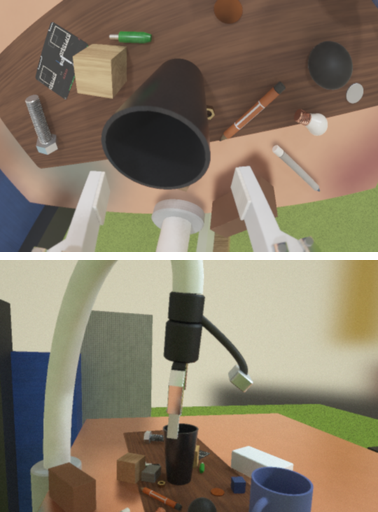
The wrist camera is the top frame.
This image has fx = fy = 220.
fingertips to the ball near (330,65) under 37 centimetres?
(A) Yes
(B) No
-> (A) Yes
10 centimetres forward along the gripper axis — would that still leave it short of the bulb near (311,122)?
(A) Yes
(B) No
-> (B) No
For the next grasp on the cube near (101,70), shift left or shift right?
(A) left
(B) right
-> (A) left
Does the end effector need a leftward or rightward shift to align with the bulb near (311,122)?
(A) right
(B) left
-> (A) right
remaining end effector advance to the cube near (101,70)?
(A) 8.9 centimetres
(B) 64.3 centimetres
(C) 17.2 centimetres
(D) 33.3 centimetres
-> (A) 8.9 centimetres
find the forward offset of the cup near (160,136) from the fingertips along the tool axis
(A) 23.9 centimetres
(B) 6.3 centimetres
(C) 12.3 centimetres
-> (B) 6.3 centimetres
